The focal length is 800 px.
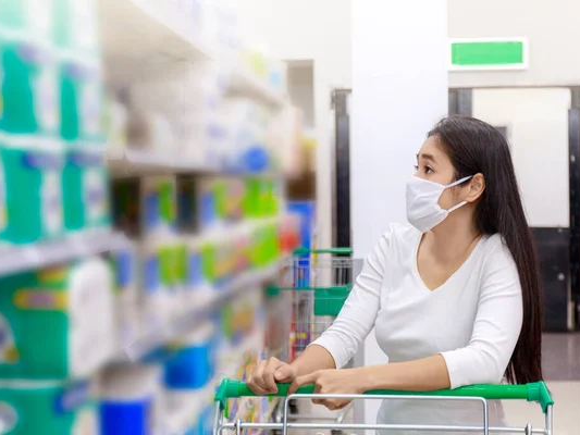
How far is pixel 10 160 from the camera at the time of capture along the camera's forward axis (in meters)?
1.55

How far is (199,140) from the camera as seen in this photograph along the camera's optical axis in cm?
283

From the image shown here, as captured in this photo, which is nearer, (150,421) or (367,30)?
(150,421)

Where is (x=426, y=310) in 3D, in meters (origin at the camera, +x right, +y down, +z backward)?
(0.33, 0.22, -1.91)

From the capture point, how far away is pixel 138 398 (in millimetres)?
2222

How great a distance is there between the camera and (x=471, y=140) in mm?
1951

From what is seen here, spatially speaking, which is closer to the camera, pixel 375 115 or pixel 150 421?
pixel 150 421

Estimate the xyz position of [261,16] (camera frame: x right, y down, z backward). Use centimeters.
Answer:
(-28, -202, -802)

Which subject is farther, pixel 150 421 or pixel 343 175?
pixel 343 175

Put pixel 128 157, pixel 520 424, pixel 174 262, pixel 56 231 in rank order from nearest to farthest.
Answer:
1. pixel 56 231
2. pixel 128 157
3. pixel 174 262
4. pixel 520 424

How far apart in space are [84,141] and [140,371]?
0.80 m

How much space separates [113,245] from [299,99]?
6.77m

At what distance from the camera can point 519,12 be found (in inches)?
316

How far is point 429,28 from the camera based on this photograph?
120 inches

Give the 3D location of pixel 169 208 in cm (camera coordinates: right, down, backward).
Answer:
(-40, -3, -262)

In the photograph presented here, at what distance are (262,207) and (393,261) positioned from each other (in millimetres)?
2054

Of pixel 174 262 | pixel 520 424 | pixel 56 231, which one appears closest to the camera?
pixel 56 231

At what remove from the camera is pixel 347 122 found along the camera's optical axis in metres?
8.08

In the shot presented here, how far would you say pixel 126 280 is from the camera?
228 centimetres

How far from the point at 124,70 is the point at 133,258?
797mm

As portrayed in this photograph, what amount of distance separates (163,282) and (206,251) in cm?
40

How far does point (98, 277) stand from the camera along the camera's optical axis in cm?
185

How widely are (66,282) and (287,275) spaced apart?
7.74ft
